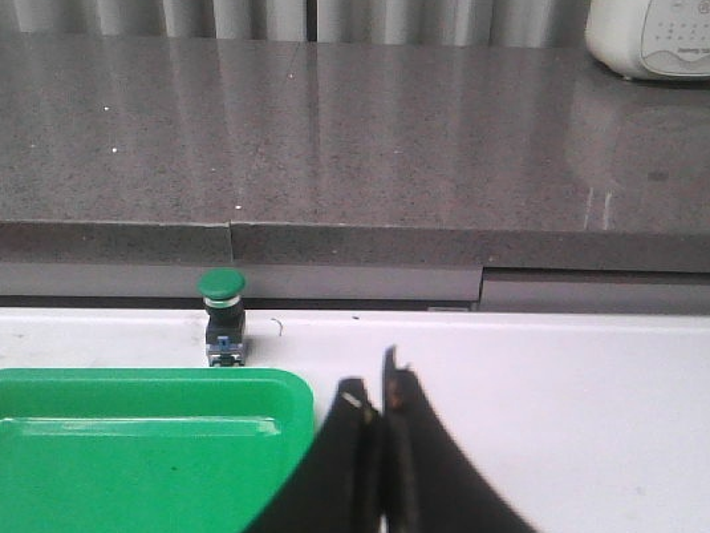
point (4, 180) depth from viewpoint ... 626 mm.
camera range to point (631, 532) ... 425 mm.
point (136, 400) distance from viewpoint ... 495 mm.
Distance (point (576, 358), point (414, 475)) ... 522 mm.
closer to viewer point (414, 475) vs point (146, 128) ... Point (414, 475).
